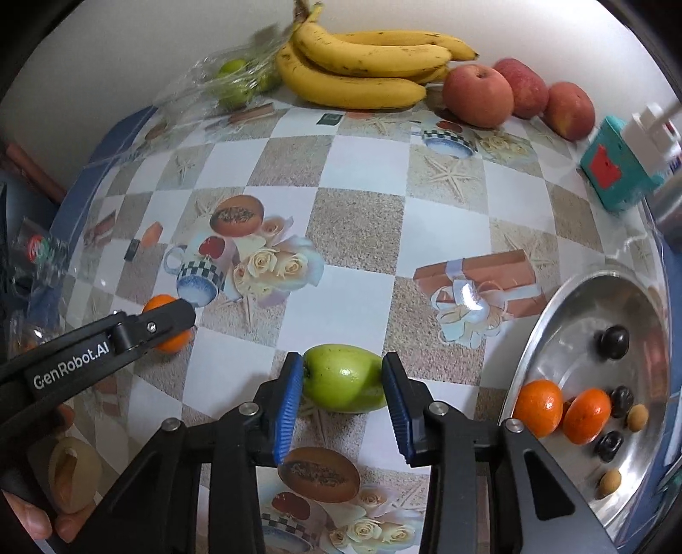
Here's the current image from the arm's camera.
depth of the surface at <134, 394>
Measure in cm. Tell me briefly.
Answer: 16.5 centimeters, roughly.
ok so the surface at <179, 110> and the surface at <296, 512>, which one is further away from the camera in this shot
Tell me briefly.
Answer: It's the surface at <179, 110>.
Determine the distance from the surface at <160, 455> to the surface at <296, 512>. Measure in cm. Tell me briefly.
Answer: Around 12.7 centimeters, point to point.
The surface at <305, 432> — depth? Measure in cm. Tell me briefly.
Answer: I'd estimate 14.6 centimeters.
